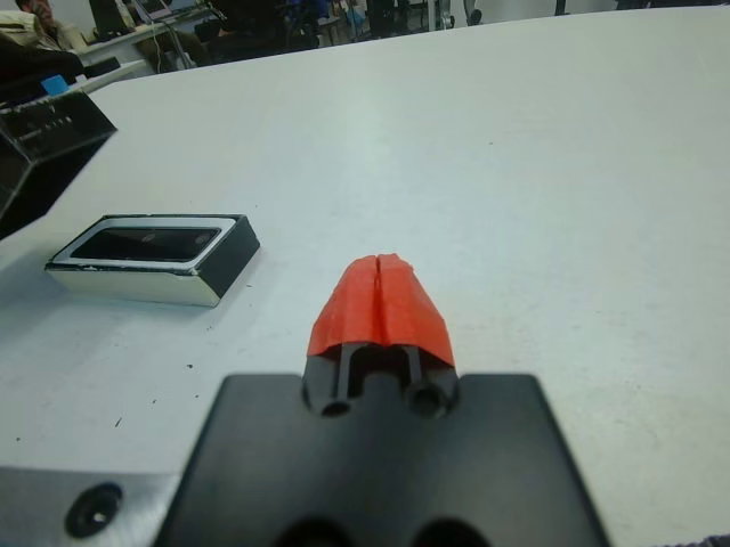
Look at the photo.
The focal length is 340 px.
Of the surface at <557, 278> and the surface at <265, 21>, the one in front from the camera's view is the surface at <557, 278>.
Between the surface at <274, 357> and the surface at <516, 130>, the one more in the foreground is the surface at <274, 357>.
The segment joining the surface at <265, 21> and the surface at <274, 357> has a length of 176.6 centimeters.
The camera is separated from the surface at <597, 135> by 21.4 centimeters.
